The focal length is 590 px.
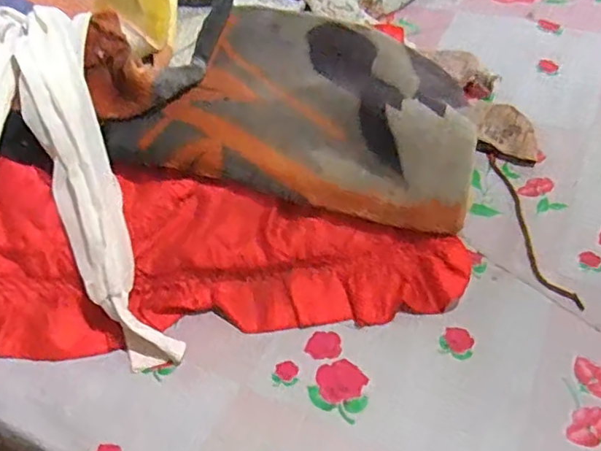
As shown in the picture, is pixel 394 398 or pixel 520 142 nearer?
pixel 394 398

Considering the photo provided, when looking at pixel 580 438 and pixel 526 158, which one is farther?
pixel 526 158

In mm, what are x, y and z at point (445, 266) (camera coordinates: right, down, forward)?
(155, 44, 629)

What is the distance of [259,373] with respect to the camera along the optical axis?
23.01 inches

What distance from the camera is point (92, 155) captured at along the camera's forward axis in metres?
0.584

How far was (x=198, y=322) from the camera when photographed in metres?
0.626

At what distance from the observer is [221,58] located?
670 millimetres

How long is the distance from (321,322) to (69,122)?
326 mm

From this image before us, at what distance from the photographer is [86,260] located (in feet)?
1.938

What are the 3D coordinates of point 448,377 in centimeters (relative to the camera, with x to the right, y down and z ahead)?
(14.4, 14.7, 57.0)

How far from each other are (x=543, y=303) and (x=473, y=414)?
14.8 cm

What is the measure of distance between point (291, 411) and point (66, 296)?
0.849ft

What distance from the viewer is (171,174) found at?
23.67 inches

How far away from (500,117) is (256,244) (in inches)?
14.93

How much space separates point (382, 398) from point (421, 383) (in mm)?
42

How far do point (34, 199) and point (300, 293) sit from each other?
0.290 m

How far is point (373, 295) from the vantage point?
62.9cm

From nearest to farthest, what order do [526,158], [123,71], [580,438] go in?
[580,438], [123,71], [526,158]

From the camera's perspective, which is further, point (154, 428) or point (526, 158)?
point (526, 158)

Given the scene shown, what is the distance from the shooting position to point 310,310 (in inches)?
24.65

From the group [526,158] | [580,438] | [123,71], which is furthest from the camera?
[526,158]

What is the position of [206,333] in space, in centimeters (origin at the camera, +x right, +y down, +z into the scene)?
(-9.9, 11.4, 61.8)

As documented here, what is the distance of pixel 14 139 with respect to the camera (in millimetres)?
592
